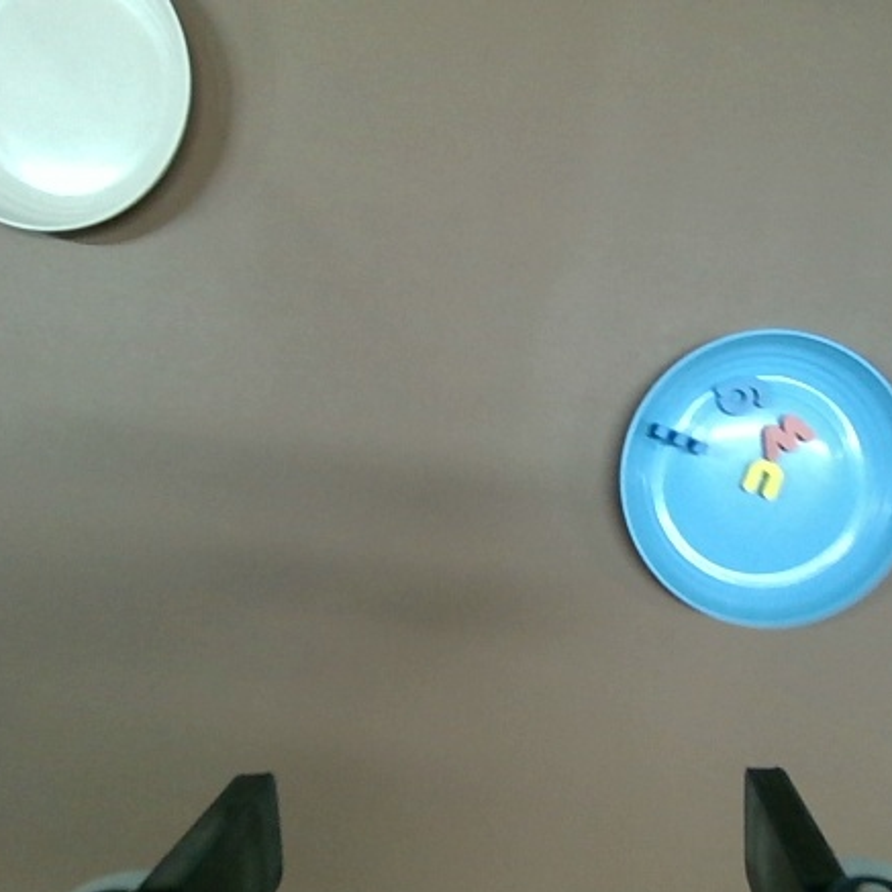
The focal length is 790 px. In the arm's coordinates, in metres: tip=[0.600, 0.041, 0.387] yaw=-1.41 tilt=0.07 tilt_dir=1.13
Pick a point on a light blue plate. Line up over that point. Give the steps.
Light blue plate: pixel (807, 562)
Going straight down, the gripper lands at: (579, 536)
Offset right in the picture ≈ 0.156 m
Offset up in the picture ≈ -0.017 m
Picture right, in the arm's axes = (cos(yaw), sin(yaw)) = (cos(-1.41), sin(-1.41)) = (0.160, -0.987)
Picture up, in the arm's axes = (-sin(yaw), cos(yaw)) = (0.987, 0.160)
Move = offset right × picture right + offset up × picture up = 0.156 × (0.160, -0.987) + (-0.017) × (0.987, 0.160) = (0.008, -0.157) m
Goal = tip + move = (0.600, 0.041) + (0.008, -0.157) = (0.608, -0.116) m
Distance to move = √(0.008² + (-0.157)²) = 0.157 m
Lined up before the move (within 0.02 m)? 0.157 ≥ 0.02, so no
